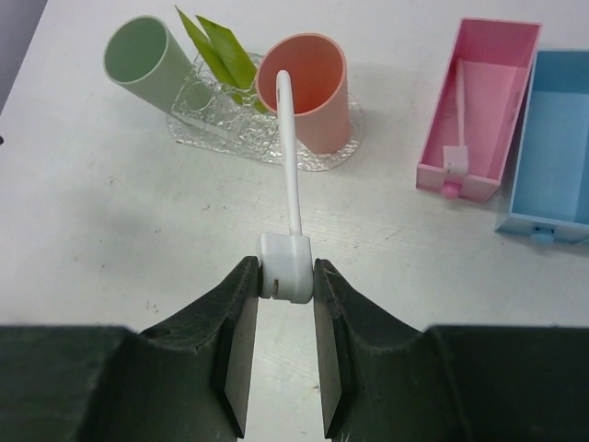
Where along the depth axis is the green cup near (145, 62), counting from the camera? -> Approximately 46.1 centimeters.
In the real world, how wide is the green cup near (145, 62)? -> Approximately 9.7 centimeters.
